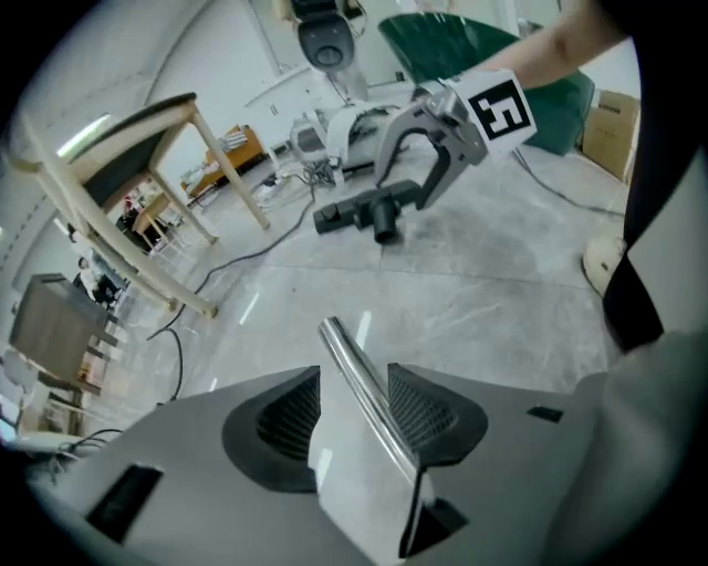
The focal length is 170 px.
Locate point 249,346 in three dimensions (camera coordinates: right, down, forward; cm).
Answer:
(-17.4, 10.4, 24.4)

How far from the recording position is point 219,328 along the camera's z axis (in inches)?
11.19

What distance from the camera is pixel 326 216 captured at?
334mm

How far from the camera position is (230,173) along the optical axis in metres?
0.323

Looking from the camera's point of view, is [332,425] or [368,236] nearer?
[332,425]

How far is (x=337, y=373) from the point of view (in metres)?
0.192

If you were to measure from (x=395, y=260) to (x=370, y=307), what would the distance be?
0.094 metres

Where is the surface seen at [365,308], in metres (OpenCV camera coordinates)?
(0.017, 0.035, 0.235)

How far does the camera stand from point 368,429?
147mm

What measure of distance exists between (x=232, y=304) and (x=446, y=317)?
1.300ft

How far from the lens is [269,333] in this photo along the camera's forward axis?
250mm

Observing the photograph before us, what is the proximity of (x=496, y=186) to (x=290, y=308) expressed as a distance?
57.5cm

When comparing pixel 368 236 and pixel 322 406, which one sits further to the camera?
pixel 368 236

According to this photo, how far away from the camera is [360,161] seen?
476mm

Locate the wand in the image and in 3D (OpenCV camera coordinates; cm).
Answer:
[360,383], at (0.6, 9.7, 15.0)

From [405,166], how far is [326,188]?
11.02 inches

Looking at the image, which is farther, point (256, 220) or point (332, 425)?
point (256, 220)

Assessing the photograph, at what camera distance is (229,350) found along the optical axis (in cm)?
24.7
